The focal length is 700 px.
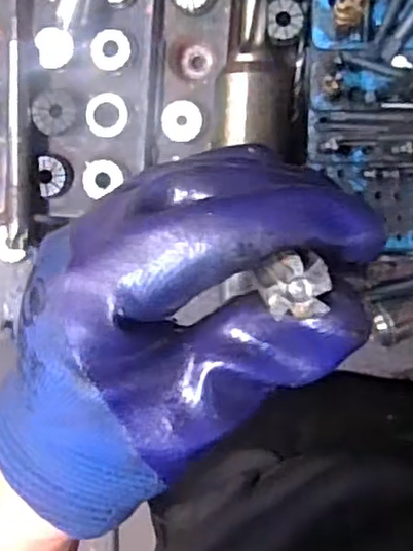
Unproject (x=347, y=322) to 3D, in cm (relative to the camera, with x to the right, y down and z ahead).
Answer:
(4.0, 1.3, 20.4)

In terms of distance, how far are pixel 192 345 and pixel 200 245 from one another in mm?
37

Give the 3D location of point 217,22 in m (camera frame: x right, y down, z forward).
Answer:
(0.007, -0.177, 0.473)

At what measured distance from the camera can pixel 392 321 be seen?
0.500 m

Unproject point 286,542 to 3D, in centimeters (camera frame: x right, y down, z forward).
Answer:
(3.7, 12.7, 35.4)

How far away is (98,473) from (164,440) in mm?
25

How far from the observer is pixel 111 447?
0.693 ft

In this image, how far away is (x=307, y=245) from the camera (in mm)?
194

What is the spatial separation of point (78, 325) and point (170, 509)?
11.74 inches

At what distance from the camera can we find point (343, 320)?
204mm

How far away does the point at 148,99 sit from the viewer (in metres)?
0.479

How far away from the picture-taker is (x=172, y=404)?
8.33 inches

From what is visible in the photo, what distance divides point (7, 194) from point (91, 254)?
11.59 inches

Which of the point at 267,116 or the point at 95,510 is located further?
the point at 267,116

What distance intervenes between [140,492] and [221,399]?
0.043 meters

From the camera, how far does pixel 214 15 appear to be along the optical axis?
1.549ft

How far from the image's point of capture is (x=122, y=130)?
1.567 ft

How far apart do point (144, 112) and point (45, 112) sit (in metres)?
0.069

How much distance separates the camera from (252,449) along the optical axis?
47.4cm
